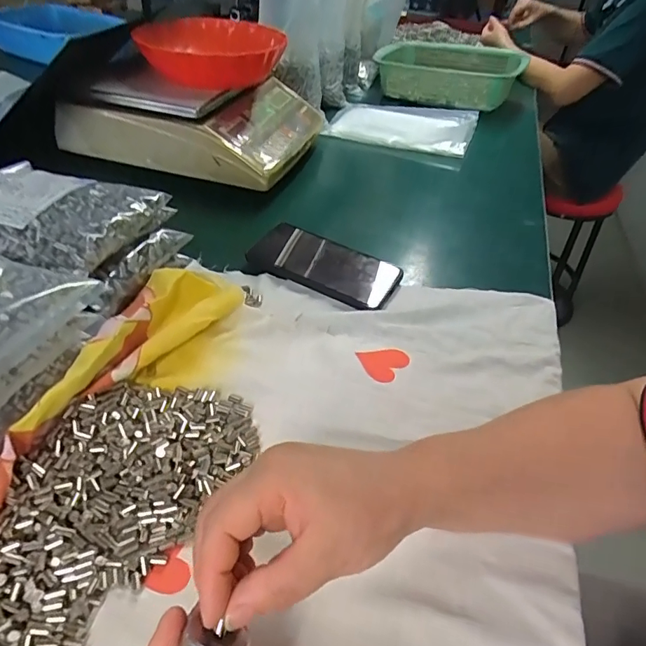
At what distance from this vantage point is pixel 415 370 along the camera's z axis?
41.7cm

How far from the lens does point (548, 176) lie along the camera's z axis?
1278mm

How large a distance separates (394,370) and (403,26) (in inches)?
48.19

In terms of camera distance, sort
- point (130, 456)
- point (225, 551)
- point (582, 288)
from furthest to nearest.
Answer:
point (582, 288) > point (130, 456) > point (225, 551)

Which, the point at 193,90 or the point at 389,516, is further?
the point at 193,90

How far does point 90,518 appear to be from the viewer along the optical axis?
0.303 m

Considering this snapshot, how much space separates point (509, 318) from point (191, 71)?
19.65 inches

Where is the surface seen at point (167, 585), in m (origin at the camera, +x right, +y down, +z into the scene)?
(-0.092, 0.156, 0.281)

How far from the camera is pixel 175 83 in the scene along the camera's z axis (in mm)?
630

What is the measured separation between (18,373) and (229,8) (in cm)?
139.3

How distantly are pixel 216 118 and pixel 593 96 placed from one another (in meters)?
0.933

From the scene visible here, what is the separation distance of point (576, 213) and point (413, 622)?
4.467 ft

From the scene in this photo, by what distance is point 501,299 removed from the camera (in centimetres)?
49.9

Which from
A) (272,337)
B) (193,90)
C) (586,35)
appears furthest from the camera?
(586,35)

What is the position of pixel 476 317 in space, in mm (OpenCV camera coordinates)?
(154, -6, 475)

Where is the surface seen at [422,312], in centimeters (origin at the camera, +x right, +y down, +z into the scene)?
(9.9, -1.0, 47.0)

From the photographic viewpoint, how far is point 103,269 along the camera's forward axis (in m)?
0.414

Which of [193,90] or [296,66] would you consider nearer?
[193,90]

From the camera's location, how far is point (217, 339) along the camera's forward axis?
1.418 ft

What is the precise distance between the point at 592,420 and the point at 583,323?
5.688ft

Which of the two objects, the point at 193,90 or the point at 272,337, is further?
the point at 193,90

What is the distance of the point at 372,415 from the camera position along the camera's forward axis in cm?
38.0

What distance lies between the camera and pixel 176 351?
42.1 cm
